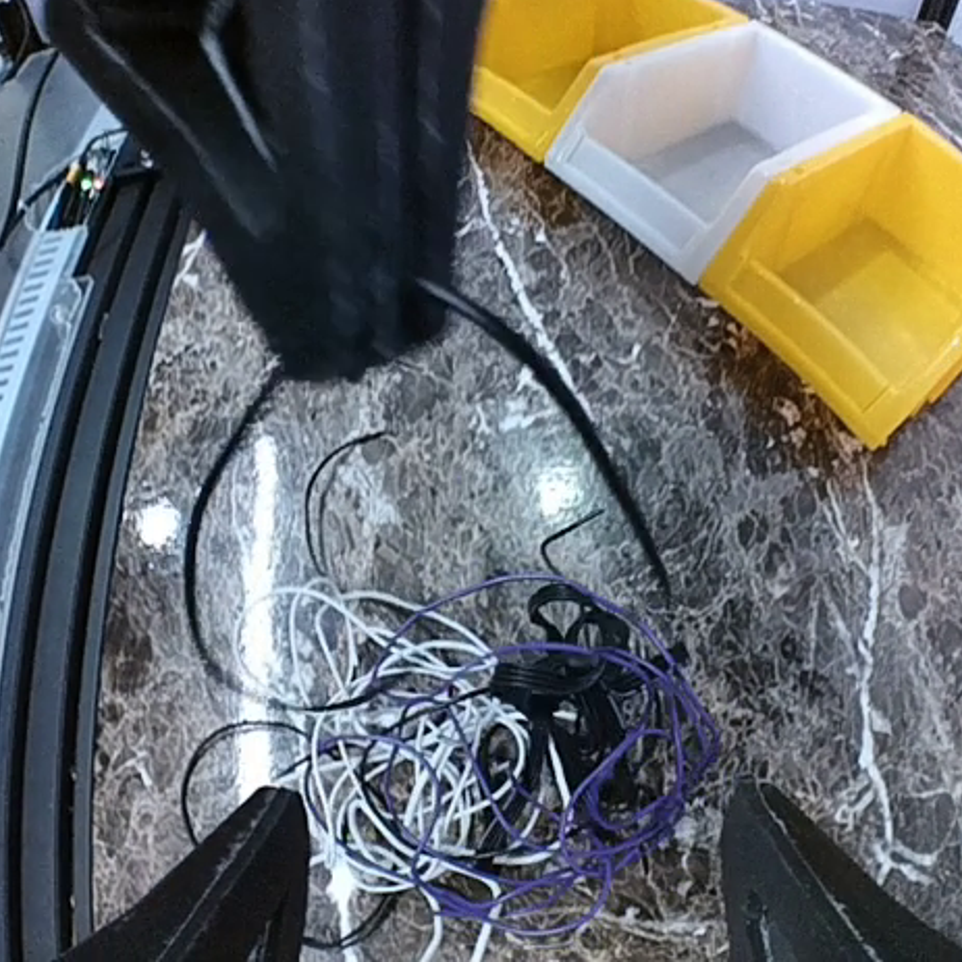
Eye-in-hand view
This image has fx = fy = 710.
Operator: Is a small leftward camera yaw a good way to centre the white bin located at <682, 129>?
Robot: No
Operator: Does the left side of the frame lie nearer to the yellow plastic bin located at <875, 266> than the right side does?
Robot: No
